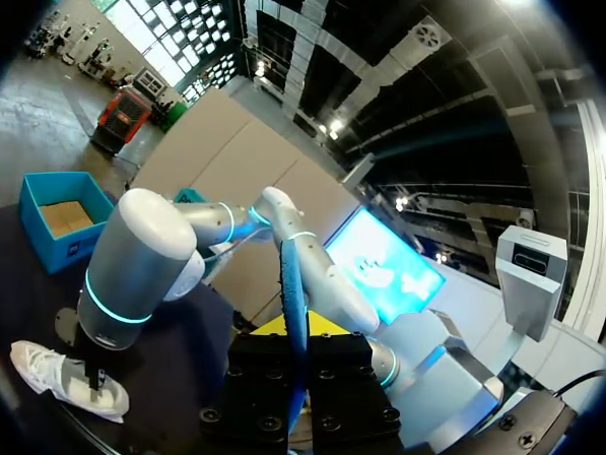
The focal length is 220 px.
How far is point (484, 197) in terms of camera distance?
4046 millimetres

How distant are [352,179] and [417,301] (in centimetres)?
568.1

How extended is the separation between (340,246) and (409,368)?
160.2cm

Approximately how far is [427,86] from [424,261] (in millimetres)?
3961

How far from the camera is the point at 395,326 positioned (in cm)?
52.0

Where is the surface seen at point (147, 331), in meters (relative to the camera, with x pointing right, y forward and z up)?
(-0.490, 0.486, -0.327)

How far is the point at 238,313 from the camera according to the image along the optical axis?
2.206 meters

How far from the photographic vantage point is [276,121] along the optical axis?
7.868 metres

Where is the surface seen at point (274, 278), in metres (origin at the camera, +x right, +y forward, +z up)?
(-0.299, 2.204, -0.539)

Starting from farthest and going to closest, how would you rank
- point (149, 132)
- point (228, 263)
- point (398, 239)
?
point (149, 132)
point (228, 263)
point (398, 239)

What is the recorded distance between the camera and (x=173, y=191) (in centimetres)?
216.3

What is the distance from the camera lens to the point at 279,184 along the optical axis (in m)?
2.196

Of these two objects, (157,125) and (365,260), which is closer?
(365,260)

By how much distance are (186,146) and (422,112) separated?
491.2 centimetres

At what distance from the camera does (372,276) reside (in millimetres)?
1786

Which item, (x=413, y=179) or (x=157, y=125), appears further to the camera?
(x=413, y=179)

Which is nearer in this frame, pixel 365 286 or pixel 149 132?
pixel 365 286

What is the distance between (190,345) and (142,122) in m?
3.688

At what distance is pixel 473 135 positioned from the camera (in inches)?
122.31

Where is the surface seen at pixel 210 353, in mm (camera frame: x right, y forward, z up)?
(-339, 636, -463)

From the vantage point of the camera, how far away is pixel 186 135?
7.059 feet

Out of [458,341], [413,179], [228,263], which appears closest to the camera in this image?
[458,341]

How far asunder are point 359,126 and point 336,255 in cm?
592.9
